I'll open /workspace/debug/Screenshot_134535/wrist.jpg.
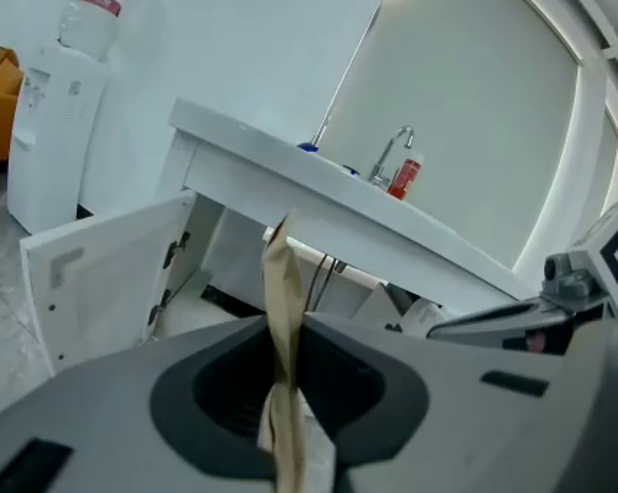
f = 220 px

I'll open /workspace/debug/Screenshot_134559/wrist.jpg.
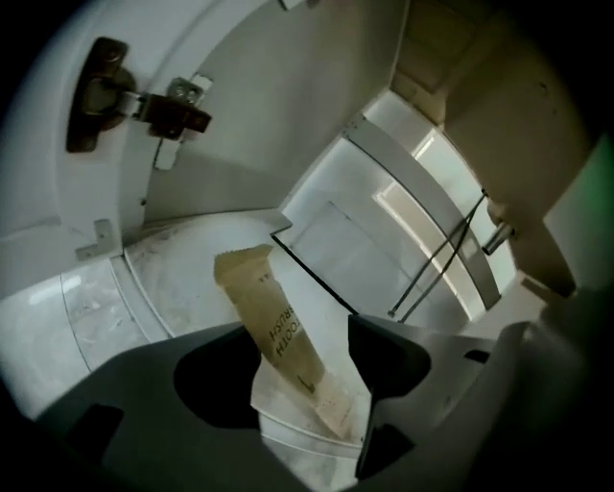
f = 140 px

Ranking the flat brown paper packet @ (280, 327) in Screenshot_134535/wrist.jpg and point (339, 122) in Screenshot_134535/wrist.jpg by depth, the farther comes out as point (339, 122) in Screenshot_134535/wrist.jpg.
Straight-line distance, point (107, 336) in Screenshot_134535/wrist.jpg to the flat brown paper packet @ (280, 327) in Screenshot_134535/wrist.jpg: 0.373 m.
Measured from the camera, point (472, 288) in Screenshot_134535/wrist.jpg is 0.447 m away.
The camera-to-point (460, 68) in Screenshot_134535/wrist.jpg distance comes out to 0.773 m.
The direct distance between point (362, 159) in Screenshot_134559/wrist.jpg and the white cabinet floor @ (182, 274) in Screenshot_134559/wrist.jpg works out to 0.491 m.
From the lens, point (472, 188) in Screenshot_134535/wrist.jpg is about 0.990 m away.
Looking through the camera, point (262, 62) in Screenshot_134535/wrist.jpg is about 0.631 m away.
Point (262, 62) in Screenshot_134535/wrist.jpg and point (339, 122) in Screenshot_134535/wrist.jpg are 0.412 m apart.
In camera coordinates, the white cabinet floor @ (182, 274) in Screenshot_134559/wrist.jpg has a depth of 0.118 m.
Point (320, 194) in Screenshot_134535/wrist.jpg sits 0.346 m from the camera.
